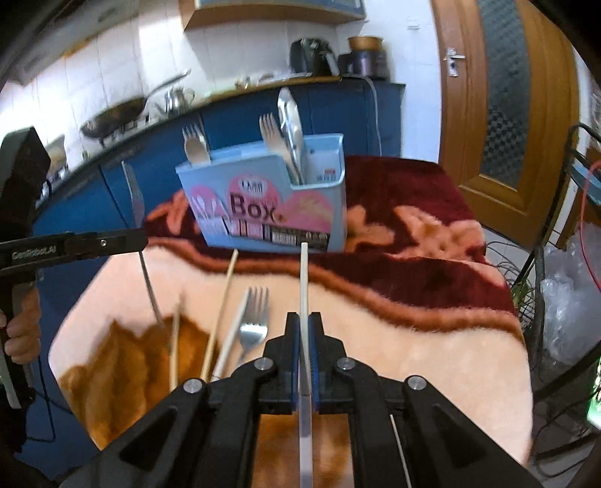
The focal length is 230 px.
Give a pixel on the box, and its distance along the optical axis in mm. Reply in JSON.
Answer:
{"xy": [316, 210], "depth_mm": 216}

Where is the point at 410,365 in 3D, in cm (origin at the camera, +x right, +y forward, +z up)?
(7.9, 14.0, -7.5)

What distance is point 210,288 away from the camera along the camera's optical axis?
0.226 metres

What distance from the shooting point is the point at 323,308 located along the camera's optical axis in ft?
0.624

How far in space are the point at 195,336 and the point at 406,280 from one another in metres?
0.199

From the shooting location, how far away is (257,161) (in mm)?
191

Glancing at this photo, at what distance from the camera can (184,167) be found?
0.752 ft

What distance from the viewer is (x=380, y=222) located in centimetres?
27.1

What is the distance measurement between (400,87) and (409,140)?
0.374m

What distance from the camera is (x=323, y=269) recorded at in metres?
0.223

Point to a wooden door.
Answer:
[507, 113]

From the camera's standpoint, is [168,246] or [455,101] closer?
[168,246]

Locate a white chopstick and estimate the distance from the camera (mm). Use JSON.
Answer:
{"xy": [304, 278], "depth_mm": 144}

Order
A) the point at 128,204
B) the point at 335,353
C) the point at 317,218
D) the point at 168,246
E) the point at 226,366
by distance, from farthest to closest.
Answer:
the point at 128,204 → the point at 168,246 → the point at 317,218 → the point at 226,366 → the point at 335,353

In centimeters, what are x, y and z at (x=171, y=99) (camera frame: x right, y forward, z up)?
(-62.3, 77.3, 77.7)

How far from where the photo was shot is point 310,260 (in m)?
0.236

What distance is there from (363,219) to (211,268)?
0.637ft

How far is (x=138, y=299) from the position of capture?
230 millimetres

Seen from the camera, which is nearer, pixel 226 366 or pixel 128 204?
pixel 226 366

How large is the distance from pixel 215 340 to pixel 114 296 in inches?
7.72
